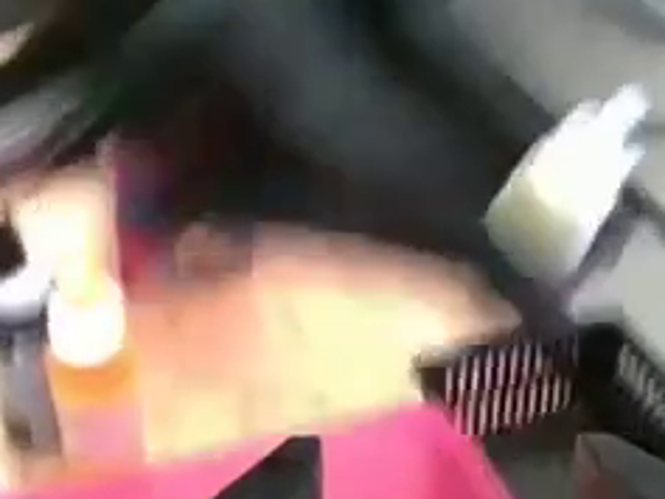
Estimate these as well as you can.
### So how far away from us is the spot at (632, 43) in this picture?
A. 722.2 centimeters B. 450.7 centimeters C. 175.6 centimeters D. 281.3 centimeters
D.

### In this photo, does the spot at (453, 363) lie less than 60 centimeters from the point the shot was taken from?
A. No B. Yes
B.

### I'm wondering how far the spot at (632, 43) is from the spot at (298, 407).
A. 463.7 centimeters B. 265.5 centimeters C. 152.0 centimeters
B.

